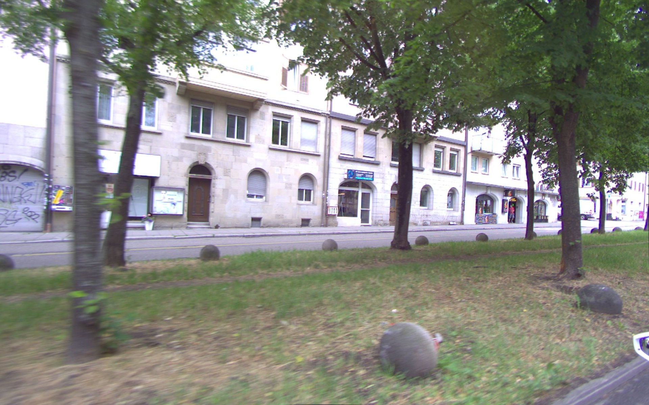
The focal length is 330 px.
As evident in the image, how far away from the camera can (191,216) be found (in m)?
17.3

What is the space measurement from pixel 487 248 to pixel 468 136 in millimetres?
20542

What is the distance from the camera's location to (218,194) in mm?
17489

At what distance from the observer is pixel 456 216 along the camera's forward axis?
27682mm

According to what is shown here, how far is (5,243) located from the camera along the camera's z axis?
11.0 m

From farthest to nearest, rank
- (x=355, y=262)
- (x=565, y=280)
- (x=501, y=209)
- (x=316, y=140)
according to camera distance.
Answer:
1. (x=501, y=209)
2. (x=316, y=140)
3. (x=355, y=262)
4. (x=565, y=280)

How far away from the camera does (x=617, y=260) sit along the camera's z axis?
307 inches

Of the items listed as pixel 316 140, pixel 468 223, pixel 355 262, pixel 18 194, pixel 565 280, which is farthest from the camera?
pixel 468 223

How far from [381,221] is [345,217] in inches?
116

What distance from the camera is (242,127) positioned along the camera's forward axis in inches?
722

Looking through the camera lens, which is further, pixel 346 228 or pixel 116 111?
pixel 346 228

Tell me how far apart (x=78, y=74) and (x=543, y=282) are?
677 cm

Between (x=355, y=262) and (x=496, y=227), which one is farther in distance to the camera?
(x=496, y=227)

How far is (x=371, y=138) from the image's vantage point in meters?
22.9

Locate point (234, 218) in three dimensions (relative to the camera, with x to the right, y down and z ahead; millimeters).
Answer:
(-5011, 700, 17930)

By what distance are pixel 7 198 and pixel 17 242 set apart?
12.6ft

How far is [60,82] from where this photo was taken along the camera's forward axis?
7.27 ft

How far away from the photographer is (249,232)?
15806 mm

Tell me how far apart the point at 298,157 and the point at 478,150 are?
17.6 m

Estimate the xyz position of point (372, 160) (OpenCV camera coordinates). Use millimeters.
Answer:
(3138, -2912, 22801)

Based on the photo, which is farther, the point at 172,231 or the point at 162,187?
the point at 162,187

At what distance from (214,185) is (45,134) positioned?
7.04m

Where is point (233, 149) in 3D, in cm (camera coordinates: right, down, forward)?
(-501, -286, 1783)
